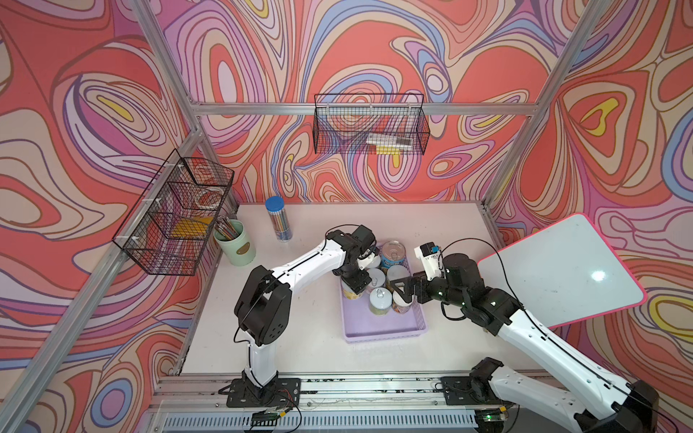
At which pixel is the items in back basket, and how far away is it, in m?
(386, 144), 0.922 m
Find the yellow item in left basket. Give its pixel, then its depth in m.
(193, 226), 0.723 m
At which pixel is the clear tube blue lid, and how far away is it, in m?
(275, 206), 0.944 m
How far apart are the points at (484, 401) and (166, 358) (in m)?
0.913
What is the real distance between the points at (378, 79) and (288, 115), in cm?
33.5
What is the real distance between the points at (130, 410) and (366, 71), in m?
1.156
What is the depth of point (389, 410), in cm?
73.8
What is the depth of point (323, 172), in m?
1.136
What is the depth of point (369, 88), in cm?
88.8
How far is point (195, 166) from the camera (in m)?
0.953
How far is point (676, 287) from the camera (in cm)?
54.3
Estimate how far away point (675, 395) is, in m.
0.550
